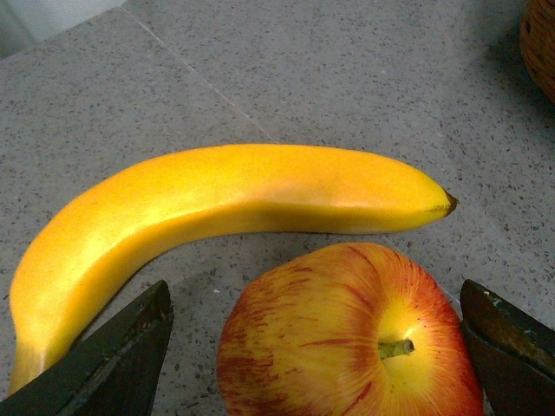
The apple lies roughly 1.0 in from the fingertips.
